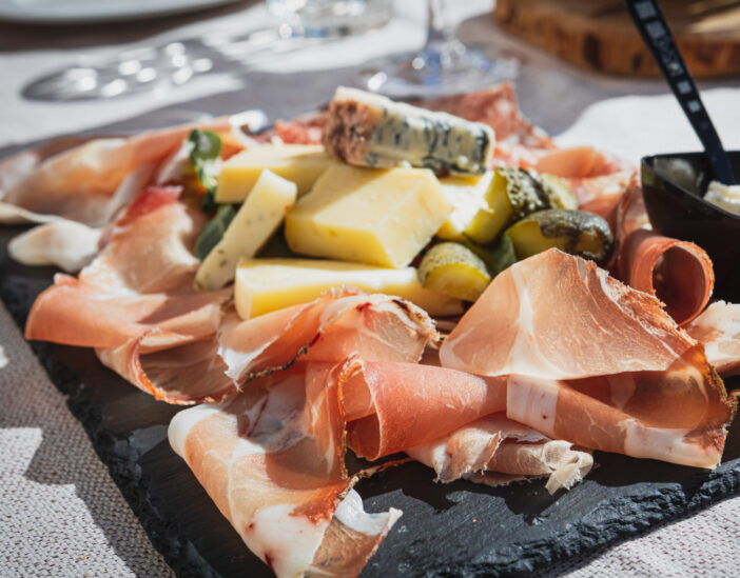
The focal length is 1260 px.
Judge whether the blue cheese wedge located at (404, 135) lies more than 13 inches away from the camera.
Yep.
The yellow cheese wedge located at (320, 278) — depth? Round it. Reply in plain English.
The yellow cheese wedge located at (320, 278) is at a depth of 20 inches.
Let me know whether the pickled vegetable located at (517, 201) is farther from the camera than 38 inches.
Nope.
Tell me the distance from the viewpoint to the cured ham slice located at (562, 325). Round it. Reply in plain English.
The z-distance from the camera to the cured ham slice located at (562, 325) is 18 inches.
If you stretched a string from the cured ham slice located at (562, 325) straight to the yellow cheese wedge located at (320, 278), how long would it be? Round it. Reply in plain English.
From the cured ham slice located at (562, 325) to the yellow cheese wedge located at (320, 278) it is 4 inches.
